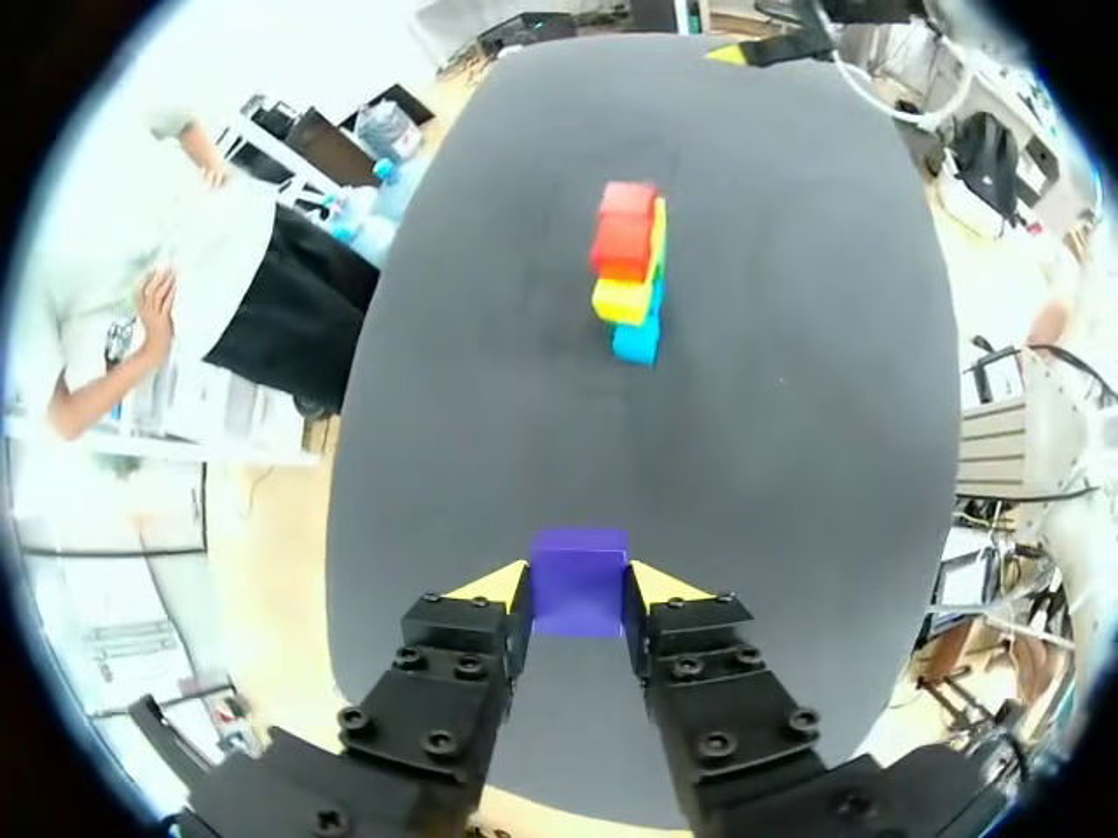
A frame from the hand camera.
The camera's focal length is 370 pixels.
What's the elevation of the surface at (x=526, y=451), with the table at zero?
about 0.0 inches

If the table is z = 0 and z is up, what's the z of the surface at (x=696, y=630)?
about 8.7 inches

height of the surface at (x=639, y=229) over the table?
about 4.7 inches

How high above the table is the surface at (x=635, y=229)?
about 4.7 inches

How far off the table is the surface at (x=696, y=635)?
about 8.7 inches

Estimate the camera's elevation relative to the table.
about 11.7 inches

